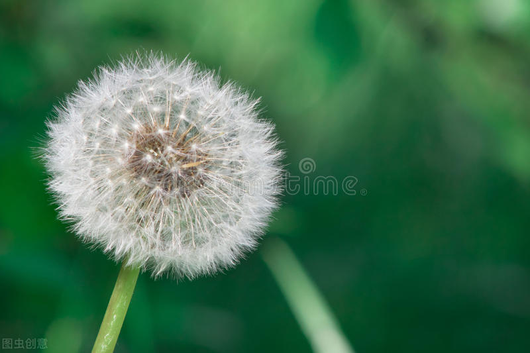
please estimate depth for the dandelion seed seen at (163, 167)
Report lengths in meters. 0.11 meters
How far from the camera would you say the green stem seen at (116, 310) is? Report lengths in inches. 4 inches
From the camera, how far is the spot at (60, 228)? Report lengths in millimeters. 153 millimeters
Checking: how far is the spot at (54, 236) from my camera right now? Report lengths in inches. 6 inches
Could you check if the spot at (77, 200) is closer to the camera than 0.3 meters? yes
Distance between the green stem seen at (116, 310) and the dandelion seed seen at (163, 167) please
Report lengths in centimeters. 3 centimeters
